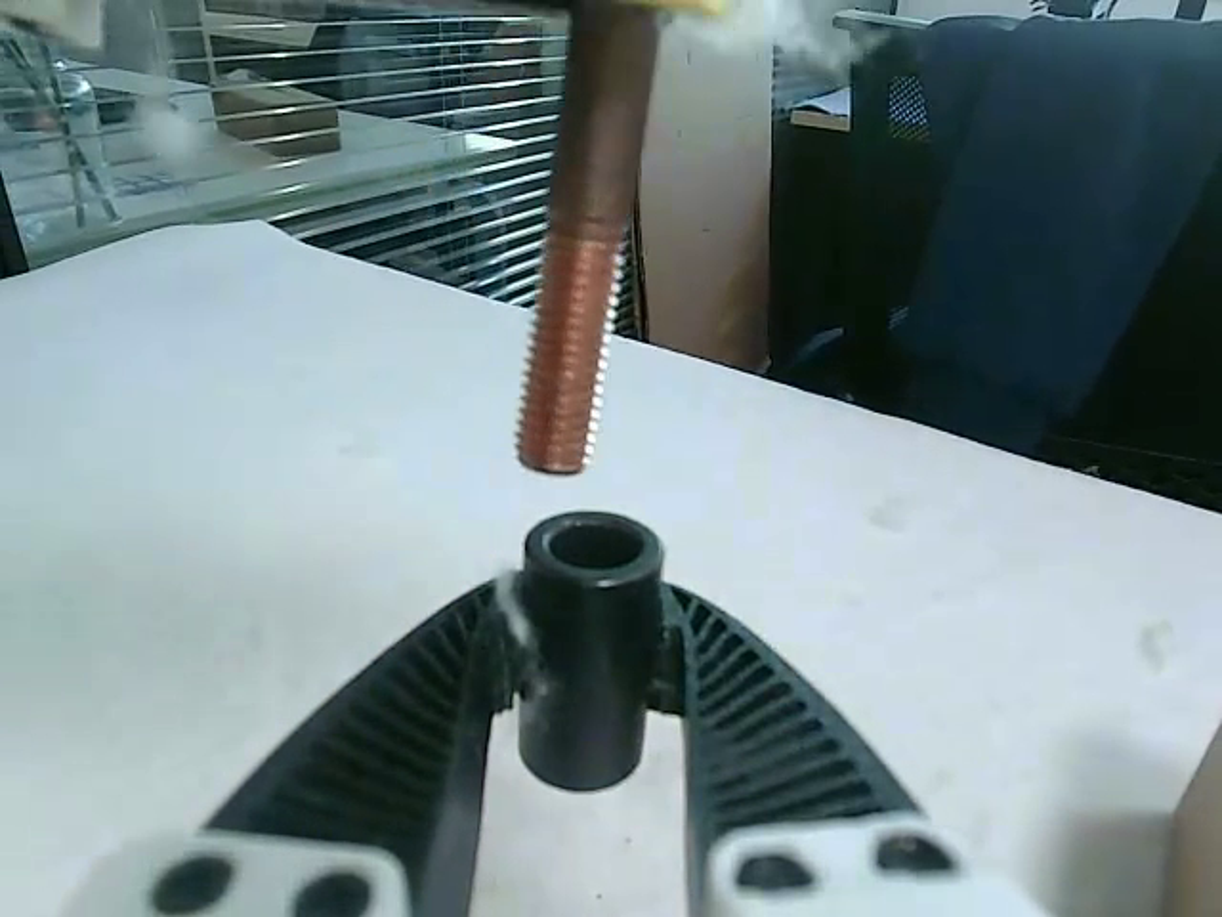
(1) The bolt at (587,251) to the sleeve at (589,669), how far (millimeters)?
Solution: about 59 millimetres
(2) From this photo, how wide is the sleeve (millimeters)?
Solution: about 22 millimetres
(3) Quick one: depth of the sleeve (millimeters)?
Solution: about 120 millimetres
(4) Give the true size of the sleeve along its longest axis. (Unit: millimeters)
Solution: about 42 millimetres
